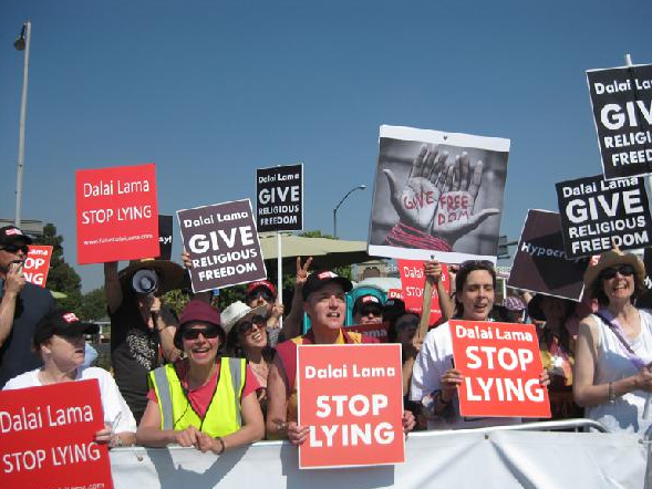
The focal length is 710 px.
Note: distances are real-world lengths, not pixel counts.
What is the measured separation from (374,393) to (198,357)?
948 mm

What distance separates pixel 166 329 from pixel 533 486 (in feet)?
9.31

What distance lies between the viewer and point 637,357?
406 cm

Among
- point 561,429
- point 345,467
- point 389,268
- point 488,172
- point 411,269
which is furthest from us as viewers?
point 389,268

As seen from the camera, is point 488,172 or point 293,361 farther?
point 488,172

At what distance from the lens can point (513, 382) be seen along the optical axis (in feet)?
12.4

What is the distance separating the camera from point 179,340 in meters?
3.83

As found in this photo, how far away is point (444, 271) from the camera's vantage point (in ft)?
23.5

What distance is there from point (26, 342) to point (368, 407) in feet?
7.75

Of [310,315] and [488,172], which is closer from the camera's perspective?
[310,315]

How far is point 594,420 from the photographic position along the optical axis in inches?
154

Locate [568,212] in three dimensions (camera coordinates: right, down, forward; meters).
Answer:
(1.91, -0.25, 5.57)

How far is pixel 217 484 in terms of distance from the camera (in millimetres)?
3589

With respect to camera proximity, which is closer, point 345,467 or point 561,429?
point 345,467

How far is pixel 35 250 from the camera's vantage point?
7804 mm

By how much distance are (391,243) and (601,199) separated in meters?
1.78

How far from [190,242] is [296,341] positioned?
264cm

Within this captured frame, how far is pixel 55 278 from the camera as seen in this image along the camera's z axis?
45600 millimetres

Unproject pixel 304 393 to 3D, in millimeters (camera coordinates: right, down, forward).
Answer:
(-105, 745, 3532)

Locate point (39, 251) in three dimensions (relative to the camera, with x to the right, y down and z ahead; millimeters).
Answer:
(-3160, 79, 7792)

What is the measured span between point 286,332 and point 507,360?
1.91m

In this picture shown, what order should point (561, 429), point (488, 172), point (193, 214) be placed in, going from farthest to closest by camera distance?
point (193, 214) > point (488, 172) > point (561, 429)

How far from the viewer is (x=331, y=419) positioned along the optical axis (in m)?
3.55
